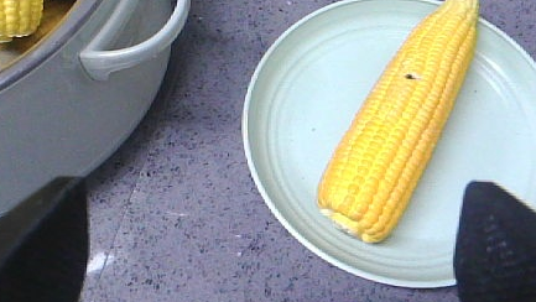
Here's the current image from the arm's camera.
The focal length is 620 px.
Operator: Suppose the brighter cob were carried across to the other side of the gripper. Would the gripper then be to the right of it, as the camera sees it?
Robot: Yes.
Operator: Going to the brighter cob and then back again, does the gripper move leftward first, in the camera's view?
Robot: No.
